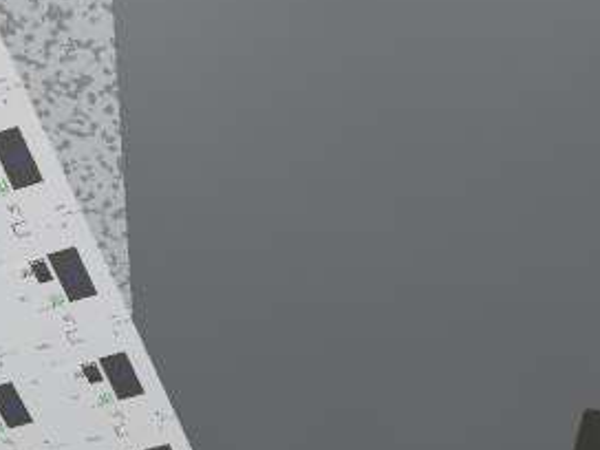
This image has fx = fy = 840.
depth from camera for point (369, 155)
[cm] I'd estimate 36.5 centimetres.
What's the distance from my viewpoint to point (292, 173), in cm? It's about 36.7 centimetres away.
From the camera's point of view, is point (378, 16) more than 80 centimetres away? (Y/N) N
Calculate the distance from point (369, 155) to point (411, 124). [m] About 0.022 metres, straight-line.
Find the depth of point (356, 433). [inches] About 17.2 inches.
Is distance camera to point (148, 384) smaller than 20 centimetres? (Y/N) N
